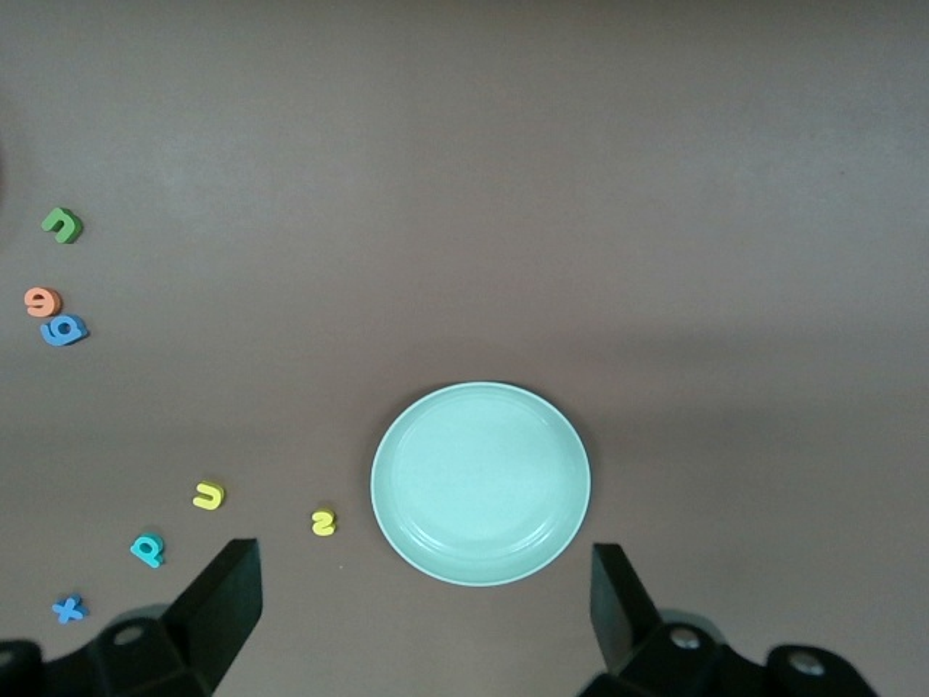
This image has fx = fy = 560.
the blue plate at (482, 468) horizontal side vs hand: Right
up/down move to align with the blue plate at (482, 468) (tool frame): 3.6 in down
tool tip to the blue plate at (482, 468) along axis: 13.8 in
